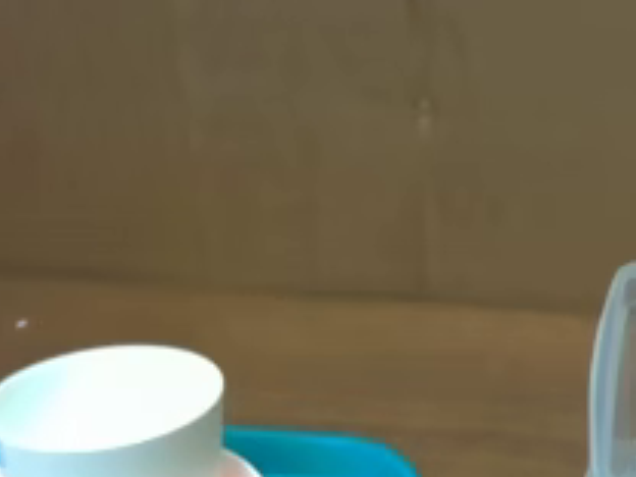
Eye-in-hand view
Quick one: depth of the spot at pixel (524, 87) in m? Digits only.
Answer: 0.582
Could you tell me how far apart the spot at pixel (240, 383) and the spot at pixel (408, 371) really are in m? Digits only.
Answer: 0.091
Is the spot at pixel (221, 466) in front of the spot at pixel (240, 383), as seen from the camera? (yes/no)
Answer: yes
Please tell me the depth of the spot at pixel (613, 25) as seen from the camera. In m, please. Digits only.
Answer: 0.552
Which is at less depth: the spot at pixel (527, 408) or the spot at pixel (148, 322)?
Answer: spot at pixel (527, 408)
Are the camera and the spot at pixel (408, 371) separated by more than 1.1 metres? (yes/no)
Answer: no
